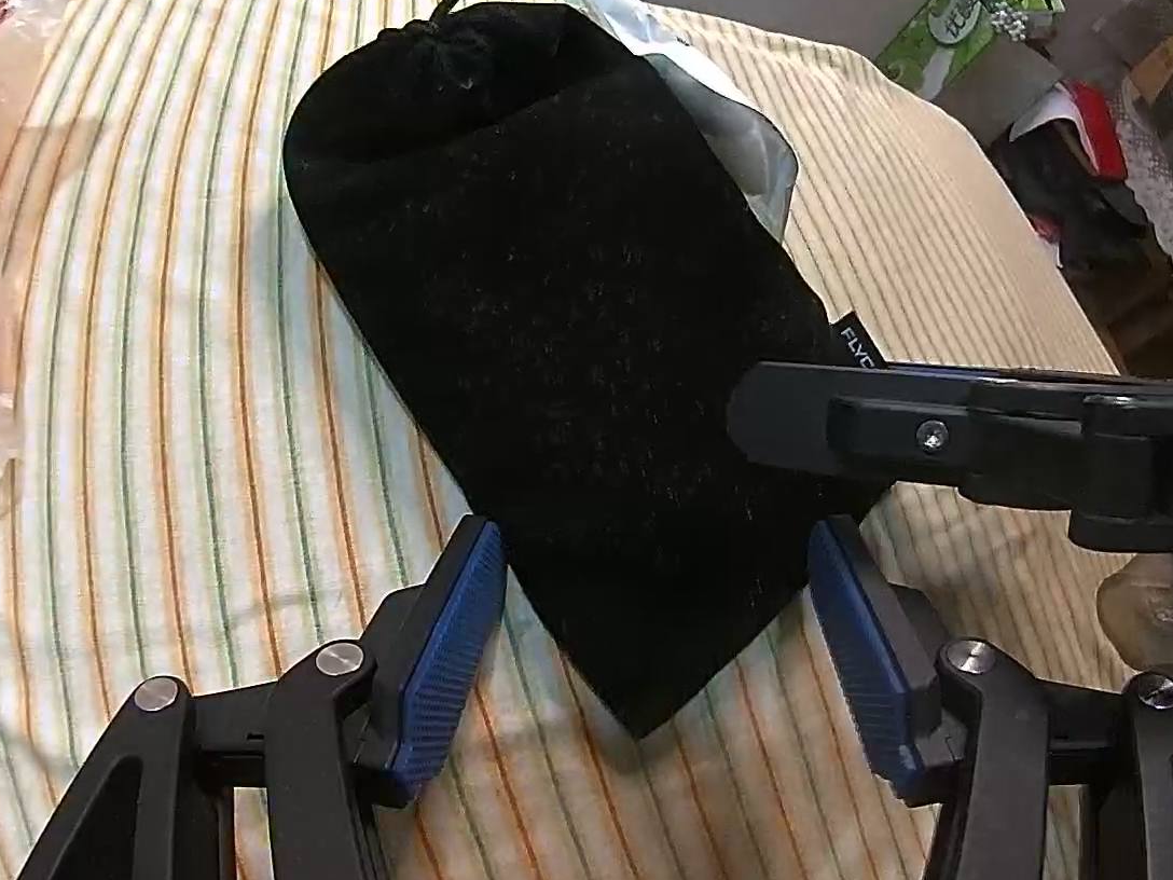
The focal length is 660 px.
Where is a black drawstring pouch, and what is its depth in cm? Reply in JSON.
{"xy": [554, 308], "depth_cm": 13.1}
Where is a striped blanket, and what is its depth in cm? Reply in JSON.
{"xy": [135, 341], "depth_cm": 10.9}
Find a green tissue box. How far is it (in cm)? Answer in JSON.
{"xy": [942, 39], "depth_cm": 70.2}
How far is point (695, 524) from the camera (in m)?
0.13
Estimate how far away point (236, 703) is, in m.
0.07
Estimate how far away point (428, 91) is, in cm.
13.1
